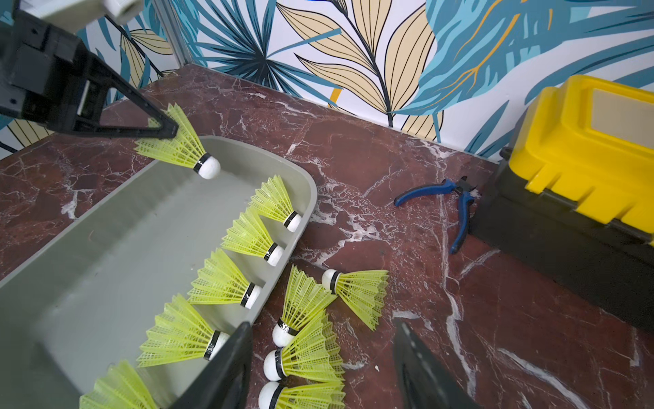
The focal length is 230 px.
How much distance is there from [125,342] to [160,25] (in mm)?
761

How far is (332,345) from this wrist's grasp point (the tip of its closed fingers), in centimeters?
20.1

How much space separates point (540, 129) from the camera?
0.25 metres

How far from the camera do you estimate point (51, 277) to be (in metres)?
0.27

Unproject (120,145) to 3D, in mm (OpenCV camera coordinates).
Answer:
(-409, -108, 466)

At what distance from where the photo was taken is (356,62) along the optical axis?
19.46 inches

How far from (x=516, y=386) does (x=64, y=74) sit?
501 mm

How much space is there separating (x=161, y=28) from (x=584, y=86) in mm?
915

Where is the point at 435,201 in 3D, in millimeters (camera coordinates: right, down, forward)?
(195, 0, 392)

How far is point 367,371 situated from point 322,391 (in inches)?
2.76

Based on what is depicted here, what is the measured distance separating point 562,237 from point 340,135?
373mm

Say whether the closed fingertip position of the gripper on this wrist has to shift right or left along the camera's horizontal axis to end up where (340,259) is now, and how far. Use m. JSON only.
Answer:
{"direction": "right", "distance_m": 0.027}

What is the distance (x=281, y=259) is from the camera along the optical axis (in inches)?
10.24

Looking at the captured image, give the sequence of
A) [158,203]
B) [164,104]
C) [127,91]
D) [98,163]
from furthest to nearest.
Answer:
[164,104]
[98,163]
[158,203]
[127,91]

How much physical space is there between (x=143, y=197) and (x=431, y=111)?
0.55 metres

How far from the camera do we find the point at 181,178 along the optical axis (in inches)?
15.37

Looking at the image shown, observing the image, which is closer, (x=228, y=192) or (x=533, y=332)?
(x=533, y=332)

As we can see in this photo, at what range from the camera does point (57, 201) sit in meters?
0.38

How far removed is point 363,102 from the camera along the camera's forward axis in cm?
54.0

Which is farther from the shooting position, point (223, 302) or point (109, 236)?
point (109, 236)

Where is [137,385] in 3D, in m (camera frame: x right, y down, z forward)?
(-0.174, 0.163, 0.217)

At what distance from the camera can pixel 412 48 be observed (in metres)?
0.43

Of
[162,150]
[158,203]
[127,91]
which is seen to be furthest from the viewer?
[158,203]

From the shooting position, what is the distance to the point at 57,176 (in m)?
0.41

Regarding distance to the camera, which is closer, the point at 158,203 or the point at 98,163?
the point at 158,203

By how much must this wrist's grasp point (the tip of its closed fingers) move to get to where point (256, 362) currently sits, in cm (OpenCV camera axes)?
(-7.3, 11.6, 16.1)

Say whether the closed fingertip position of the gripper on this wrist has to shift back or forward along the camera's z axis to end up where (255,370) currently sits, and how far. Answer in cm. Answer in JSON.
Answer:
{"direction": "forward", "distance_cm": 15.6}
